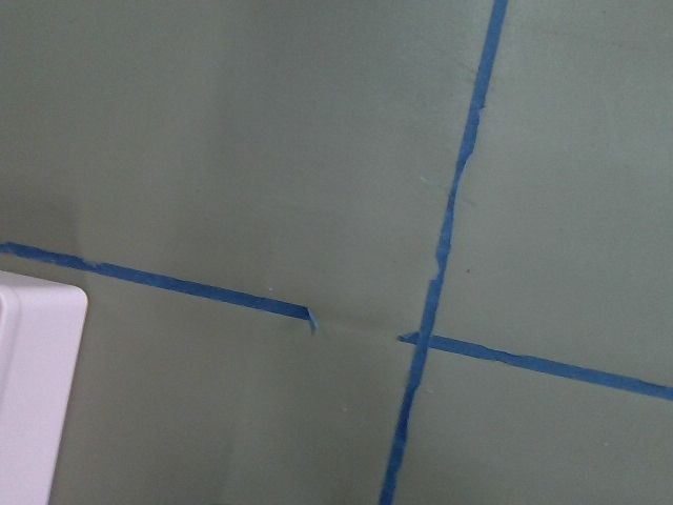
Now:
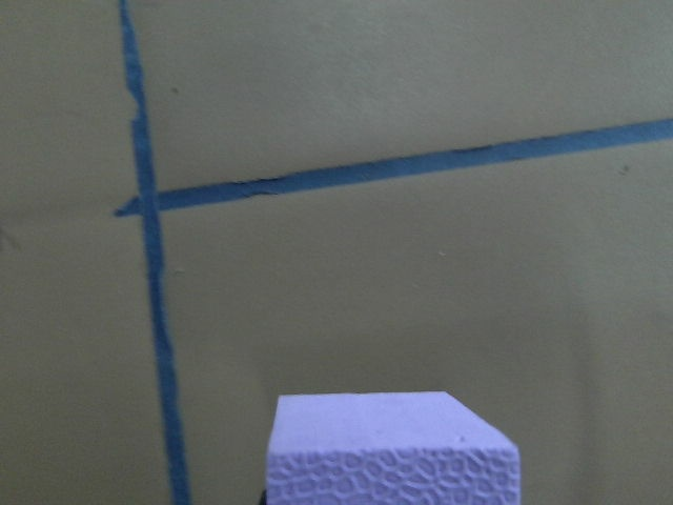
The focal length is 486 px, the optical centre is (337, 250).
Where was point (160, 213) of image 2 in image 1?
[429, 349]
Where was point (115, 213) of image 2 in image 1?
[398, 337]
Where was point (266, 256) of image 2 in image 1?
[489, 404]
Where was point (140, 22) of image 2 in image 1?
[459, 213]
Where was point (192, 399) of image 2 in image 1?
[409, 475]
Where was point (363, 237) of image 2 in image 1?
[557, 417]
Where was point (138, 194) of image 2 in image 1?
[419, 330]
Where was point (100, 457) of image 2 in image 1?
[338, 487]
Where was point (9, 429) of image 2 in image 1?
[285, 448]
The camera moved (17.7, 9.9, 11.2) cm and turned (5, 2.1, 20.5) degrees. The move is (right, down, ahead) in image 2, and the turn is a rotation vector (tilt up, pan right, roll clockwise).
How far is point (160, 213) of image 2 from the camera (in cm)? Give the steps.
In image 1: (429, 349)
Lens distortion: small
Without the rotation = (429, 349) rotated by (-5, -2.1, -20.5) degrees = (449, 356)
Disparity in x = 449 - 160 = 289 px
Pixels from centre = 449 - 337 = 112 px
Depth = (focal length * move right - pixels from centre * move ahead) / disparity = (486 * 17.7 - 112 * 11.2) / 289 = (8602.2 - 1254.4) / 289 = 7347.8 / 289 = 25.4 cm
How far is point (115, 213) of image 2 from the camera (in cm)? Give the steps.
In image 1: (398, 337)
Lens distortion: small
Without the rotation = (398, 337) rotated by (-5, -2.1, -20.5) degrees = (416, 356)
Disparity in x = 416 - 115 = 301 px
Pixels from centre = 416 - 337 = 79 px
Depth = (focal length * move right - pixels from centre * move ahead) / disparity = (486 * 17.7 - 79 * 11.2) / 301 = (8602.2 - 884.8) / 301 = 7717.4 / 301 = 25.6 cm
